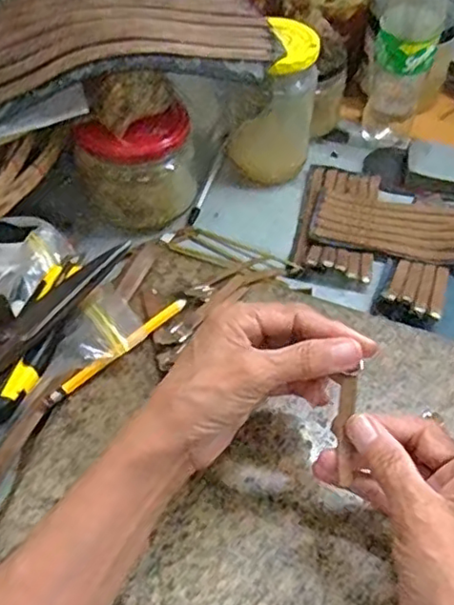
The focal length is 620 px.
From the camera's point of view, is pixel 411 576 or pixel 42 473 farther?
pixel 42 473

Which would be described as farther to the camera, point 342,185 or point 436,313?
point 342,185

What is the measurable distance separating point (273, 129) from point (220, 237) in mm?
105

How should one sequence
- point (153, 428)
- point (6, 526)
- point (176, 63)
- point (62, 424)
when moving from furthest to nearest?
point (176, 63)
point (62, 424)
point (6, 526)
point (153, 428)

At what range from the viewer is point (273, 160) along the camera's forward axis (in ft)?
1.83

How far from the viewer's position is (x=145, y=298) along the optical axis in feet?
1.52

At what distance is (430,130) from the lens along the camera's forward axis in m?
0.67

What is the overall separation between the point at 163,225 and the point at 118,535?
0.924ft

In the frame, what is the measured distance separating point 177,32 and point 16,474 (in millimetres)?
328

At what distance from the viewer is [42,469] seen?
0.38m

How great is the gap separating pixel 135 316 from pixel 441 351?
0.22m

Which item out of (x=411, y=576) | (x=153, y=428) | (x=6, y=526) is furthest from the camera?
(x=6, y=526)

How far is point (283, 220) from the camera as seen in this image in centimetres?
55.9

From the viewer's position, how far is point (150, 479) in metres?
0.32

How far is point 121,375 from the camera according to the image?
42.4cm

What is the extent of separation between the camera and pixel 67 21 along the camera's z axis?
1.482 ft

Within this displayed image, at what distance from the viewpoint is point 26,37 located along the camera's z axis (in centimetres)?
45.0

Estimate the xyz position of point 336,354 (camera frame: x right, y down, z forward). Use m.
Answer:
(0.057, 0.027, 0.324)

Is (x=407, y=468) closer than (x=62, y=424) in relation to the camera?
Yes

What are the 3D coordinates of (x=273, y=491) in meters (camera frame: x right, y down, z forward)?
(0.028, 0.114, 0.372)

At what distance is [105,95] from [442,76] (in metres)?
0.38

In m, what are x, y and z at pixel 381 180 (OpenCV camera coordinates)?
(0.144, -0.114, 0.578)

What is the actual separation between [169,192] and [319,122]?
0.19m
